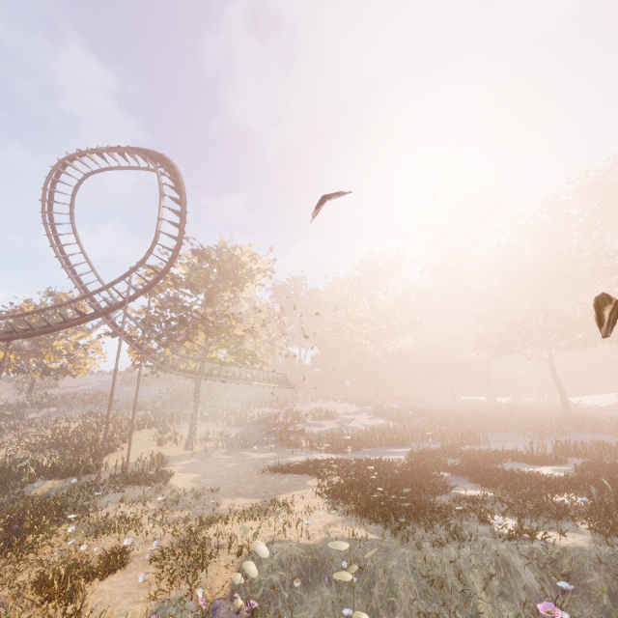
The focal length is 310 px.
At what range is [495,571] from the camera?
7195 millimetres

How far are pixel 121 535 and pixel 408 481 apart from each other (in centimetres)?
1117

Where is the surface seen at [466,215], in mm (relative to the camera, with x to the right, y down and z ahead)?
(27814, -16416, 54438)

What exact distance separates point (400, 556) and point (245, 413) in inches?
1401

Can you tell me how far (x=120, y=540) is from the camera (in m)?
10.5

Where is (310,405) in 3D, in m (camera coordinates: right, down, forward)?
(0.24, 16.13, 51.88)

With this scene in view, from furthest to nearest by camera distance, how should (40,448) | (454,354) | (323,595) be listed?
(454,354), (40,448), (323,595)

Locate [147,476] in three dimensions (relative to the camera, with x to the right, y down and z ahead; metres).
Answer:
(-8.86, 9.17, 16.92)

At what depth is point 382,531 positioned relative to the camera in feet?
27.0

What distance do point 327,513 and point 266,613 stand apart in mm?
4057

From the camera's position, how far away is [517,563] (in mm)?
7316

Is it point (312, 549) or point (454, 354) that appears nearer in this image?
point (312, 549)

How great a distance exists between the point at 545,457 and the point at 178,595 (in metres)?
20.2

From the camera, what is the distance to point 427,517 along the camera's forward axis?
984 centimetres

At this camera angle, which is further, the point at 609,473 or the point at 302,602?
the point at 609,473

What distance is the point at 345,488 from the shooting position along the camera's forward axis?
1255 centimetres

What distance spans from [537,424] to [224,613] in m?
39.8

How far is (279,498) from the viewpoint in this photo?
13656 mm

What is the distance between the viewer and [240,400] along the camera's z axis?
52906 millimetres

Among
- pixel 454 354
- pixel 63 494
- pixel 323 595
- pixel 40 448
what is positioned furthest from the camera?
pixel 454 354

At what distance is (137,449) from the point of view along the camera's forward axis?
28.0 meters

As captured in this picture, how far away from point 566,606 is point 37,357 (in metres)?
45.3

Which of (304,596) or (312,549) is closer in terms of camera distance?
(304,596)
